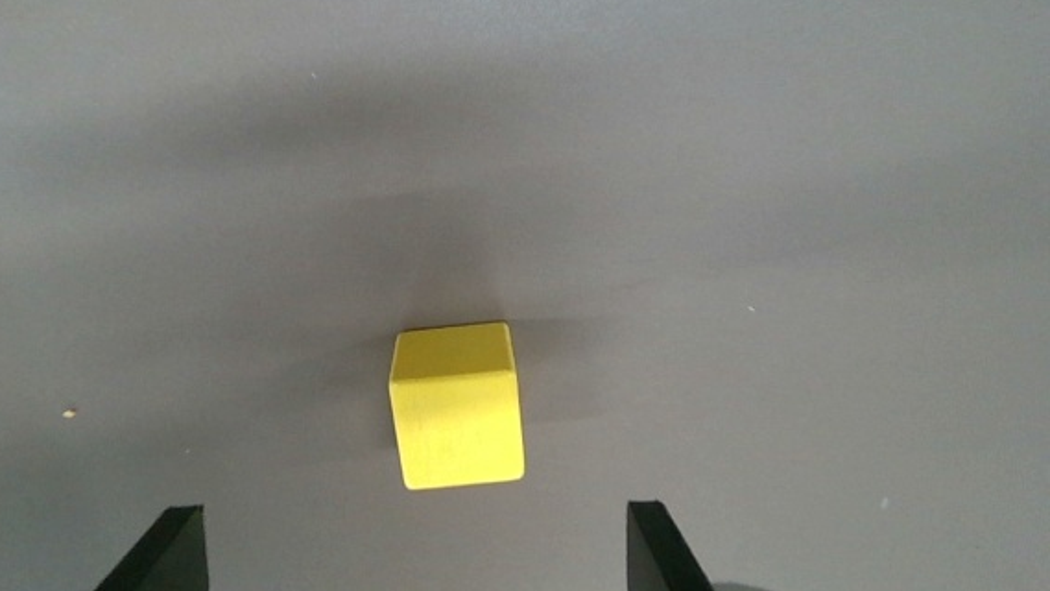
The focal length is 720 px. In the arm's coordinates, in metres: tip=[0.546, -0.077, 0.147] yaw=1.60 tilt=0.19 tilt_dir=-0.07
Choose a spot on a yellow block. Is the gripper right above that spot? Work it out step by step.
Yellow block: at (453, 373)
Going straight down, the gripper lands at: (441, 287)
Error right in the image ≈ 0.005 m
Error up in the image ≈ -0.021 m
Image right, in the arm's axes = (cos(yaw), sin(yaw)) = (cos(1.60), sin(1.60)) = (-0.029, 1.000)
Image up, in the arm's axes = (-sin(yaw), cos(yaw)) = (-1.000, -0.029)
Move = error right · image right + error up · image up = 0.005 · (-0.029, 1.000) + (-0.021) · (-1.000, -0.029) = (0.021, 0.006) m
Target = tip + move = (0.546, -0.077) + (0.021, 0.006) = (0.567, -0.071) m
Distance to move = √(0.021² + 0.006²) = 0.022 m
Lined up (within 0.02 m)? 0.022 ≥ 0.02, so no
